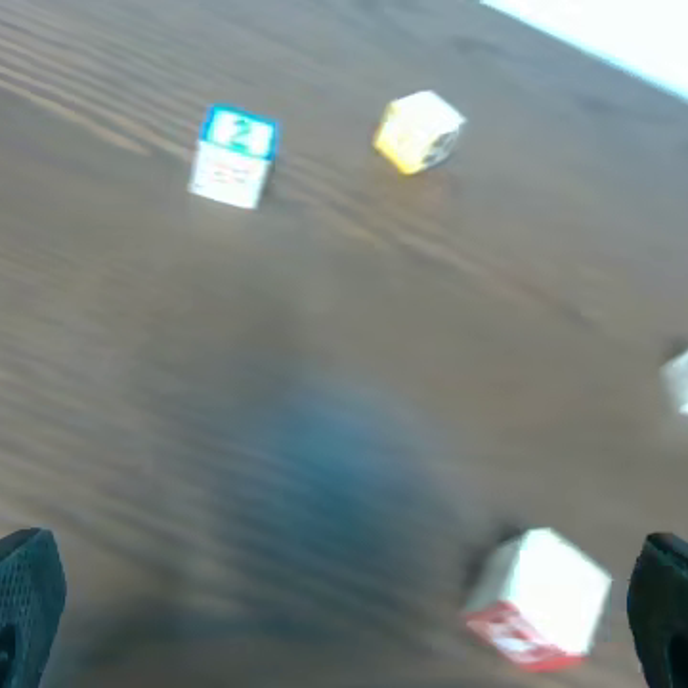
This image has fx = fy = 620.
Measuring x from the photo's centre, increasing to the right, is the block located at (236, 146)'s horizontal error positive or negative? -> negative
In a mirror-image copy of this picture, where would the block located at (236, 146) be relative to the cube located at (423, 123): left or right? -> right
